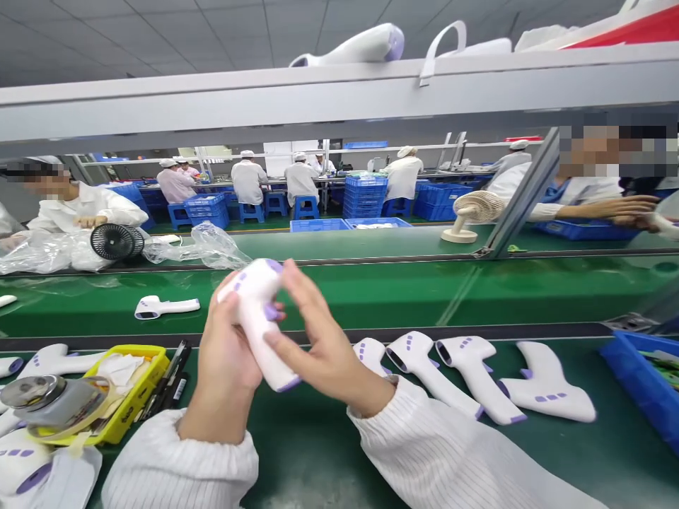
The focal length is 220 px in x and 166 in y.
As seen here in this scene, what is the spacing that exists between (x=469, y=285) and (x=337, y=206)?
3.918 m

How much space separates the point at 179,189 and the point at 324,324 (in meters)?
3.916

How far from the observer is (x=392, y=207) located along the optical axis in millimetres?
4109

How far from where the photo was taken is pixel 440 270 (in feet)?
3.528

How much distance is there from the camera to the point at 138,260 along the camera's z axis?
0.678 meters

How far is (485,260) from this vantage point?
2.854 ft

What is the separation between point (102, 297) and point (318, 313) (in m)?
1.890

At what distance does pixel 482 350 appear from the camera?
16.79 inches

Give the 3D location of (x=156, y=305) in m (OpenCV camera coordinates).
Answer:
(-0.437, 0.167, 0.449)

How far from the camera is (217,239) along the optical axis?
63.9cm

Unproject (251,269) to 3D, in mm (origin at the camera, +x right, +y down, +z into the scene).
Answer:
(-84, 19, 201)

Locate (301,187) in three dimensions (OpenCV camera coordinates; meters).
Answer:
(-0.576, -1.351, 3.325)

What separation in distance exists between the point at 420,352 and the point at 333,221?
159.3 cm

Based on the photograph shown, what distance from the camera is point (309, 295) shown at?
19.1 centimetres

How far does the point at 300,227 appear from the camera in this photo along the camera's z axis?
1717 mm

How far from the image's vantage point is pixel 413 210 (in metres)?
4.231
